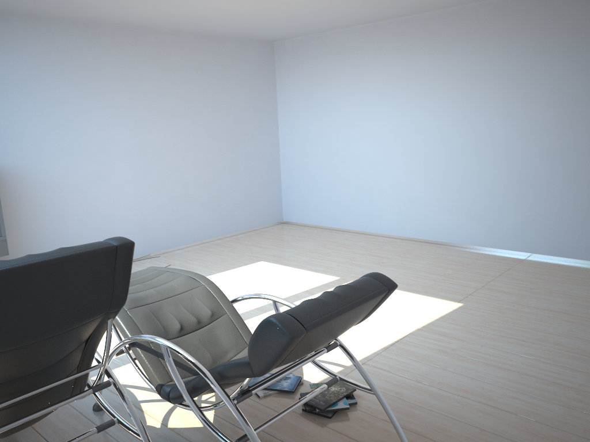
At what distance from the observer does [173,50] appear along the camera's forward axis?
6.75 meters

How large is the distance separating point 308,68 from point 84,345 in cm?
626

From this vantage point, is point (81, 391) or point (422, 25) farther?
point (422, 25)

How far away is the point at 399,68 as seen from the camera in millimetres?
6715

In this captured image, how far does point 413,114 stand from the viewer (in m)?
6.69

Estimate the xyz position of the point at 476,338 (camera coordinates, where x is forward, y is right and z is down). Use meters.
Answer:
(3.88, 1.38, 0.89)

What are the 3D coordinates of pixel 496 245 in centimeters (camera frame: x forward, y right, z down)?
(624, 246, 30)

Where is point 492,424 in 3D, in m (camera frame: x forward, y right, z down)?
(2.80, 1.08, 1.12)

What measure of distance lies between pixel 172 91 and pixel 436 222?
154 inches

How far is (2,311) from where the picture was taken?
175cm

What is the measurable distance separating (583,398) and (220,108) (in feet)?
19.3

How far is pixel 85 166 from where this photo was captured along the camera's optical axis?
603 centimetres

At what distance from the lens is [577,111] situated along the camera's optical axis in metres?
5.41

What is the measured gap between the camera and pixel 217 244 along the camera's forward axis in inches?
288

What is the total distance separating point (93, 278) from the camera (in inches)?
77.4

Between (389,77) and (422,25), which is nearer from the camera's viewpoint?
(422,25)

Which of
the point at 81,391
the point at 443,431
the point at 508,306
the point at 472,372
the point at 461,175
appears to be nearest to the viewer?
the point at 81,391

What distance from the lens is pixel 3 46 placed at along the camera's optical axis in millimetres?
5269

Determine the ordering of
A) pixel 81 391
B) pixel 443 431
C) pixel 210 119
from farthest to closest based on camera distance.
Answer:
pixel 210 119 > pixel 443 431 > pixel 81 391

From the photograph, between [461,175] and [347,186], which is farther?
[347,186]

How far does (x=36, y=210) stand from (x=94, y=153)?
94 cm

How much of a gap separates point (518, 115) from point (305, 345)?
482cm

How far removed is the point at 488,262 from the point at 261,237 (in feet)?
10.7
